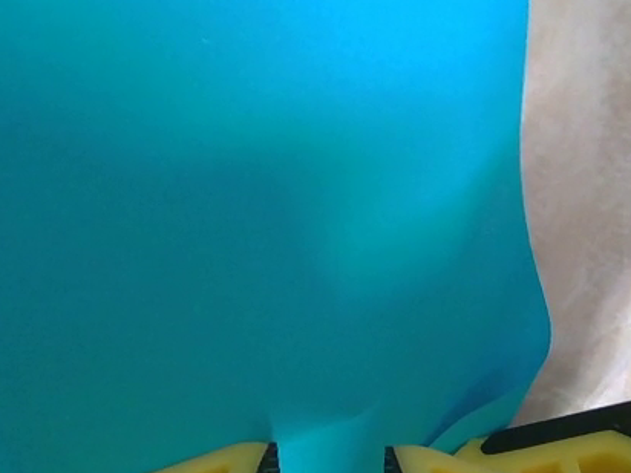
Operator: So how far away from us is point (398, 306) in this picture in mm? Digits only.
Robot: 103
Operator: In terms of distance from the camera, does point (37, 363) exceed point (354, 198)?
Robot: No
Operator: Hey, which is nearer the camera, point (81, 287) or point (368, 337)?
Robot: point (81, 287)
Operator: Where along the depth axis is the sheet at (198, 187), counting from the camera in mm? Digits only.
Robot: 71
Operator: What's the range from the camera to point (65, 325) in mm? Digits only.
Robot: 65
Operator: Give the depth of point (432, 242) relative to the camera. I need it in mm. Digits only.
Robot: 105
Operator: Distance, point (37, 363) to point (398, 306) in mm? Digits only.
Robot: 59
